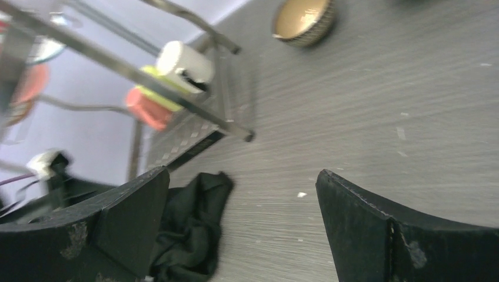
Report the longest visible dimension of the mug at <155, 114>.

~118 millimetres

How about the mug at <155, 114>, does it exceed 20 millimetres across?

yes

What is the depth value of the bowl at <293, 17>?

~456 millimetres

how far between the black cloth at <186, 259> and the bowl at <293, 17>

~455 millimetres

